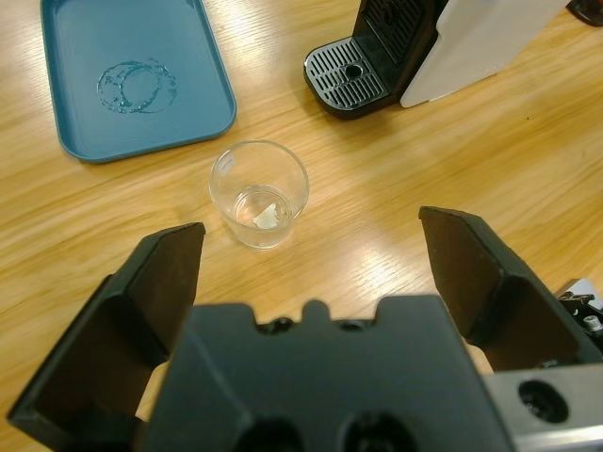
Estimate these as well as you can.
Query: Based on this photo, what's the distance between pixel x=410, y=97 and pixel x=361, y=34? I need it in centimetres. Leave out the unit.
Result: 8.5
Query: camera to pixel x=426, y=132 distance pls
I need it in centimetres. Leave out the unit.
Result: 33.4
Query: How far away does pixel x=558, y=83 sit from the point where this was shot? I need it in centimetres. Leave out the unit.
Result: 38.6
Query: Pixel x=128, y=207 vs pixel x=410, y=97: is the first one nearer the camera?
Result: yes
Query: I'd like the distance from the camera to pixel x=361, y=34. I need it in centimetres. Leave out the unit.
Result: 29.9
